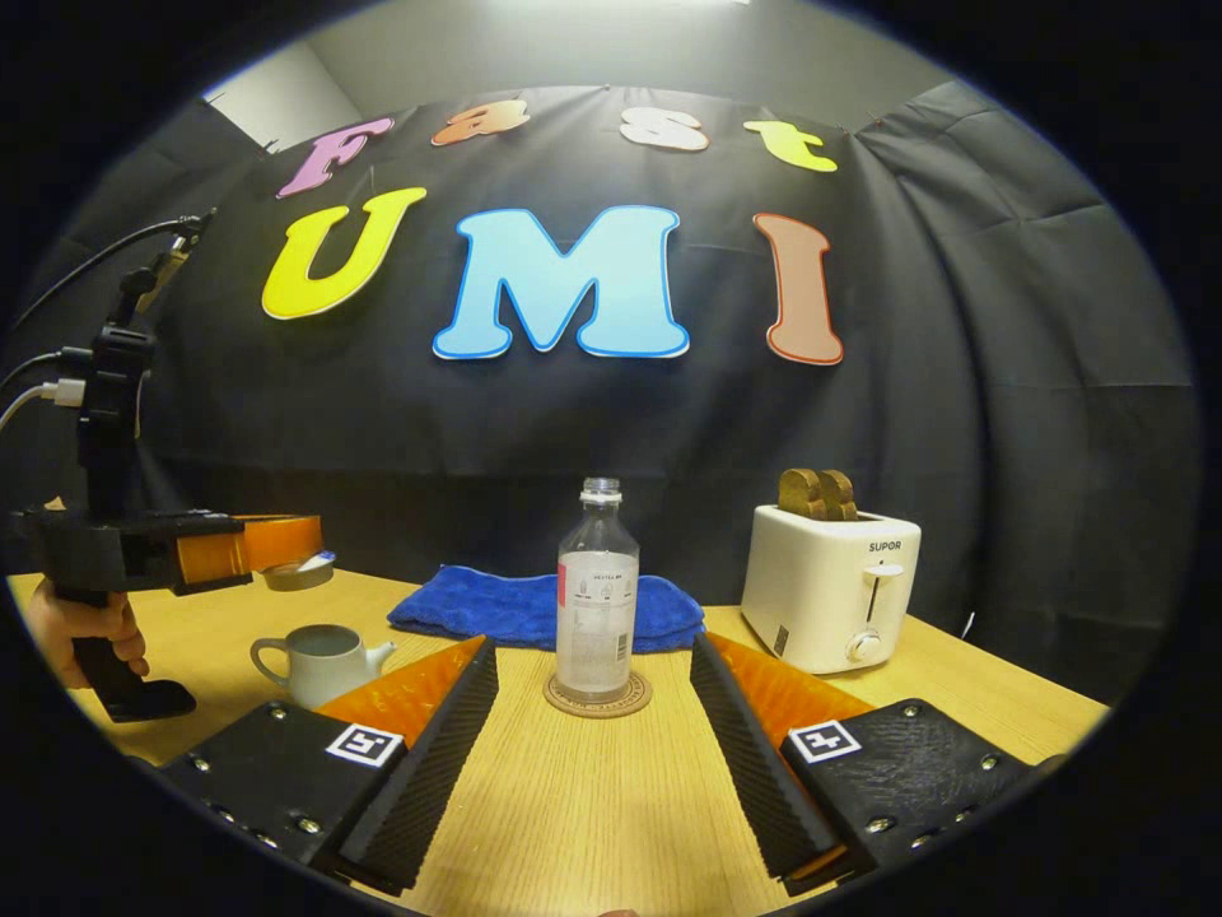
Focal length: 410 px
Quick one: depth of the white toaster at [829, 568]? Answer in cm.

The white toaster at [829, 568] sits about 28.0 cm away.

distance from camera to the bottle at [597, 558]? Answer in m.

The bottle at [597, 558] sits about 0.265 m away.

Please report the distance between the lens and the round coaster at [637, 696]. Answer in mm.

About 288 mm from the camera.

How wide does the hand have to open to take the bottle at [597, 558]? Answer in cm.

Somewhere near 5.4 cm.

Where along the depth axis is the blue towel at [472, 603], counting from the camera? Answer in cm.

Approximately 42.8 cm.

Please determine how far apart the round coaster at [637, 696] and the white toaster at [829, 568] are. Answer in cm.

Close to 19.8 cm.

